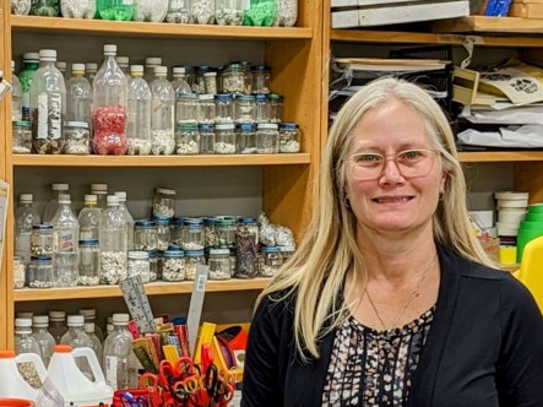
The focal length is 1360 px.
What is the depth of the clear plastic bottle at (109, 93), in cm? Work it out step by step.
Edges: (109, 44), (109, 155)
Real size ≈ 29.0 cm
Size in the image = 155 - 44 = 111 px
Distance from the camera = focal length * real size / size in the image = 1360 * 29.0 / 111 = 355.3 cm
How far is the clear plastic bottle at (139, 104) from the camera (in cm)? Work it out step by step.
Edges: (138, 64), (138, 155)
Real size ≈ 24.0 cm
Size in the image = 155 - 64 = 91 px
Distance from the camera = focal length * real size / size in the image = 1360 * 24.0 / 91 = 358.7 cm
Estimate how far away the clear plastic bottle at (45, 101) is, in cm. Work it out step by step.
Edges: (48, 49), (47, 154)
Real size ≈ 26.6 cm
Size in the image = sqrt((48 - 47)^2 + (154 - 49)^2) = 105 px
Distance from the camera = focal length * real size / size in the image = 1360 * 26.6 / 105 = 344.5 cm
